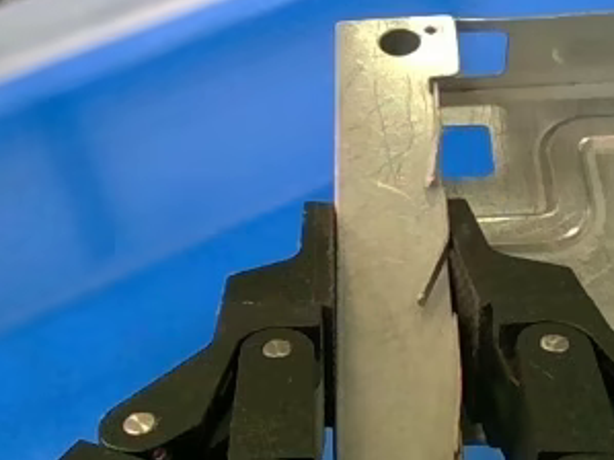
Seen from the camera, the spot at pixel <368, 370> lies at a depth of 5.8 in.
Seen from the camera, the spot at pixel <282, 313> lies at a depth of 5.2 in.
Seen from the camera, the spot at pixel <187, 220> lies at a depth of 11.0 in.
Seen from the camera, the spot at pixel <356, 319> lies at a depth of 6.0 in.
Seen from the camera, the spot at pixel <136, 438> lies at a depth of 4.2 in.
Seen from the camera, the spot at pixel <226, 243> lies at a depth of 11.3 in.
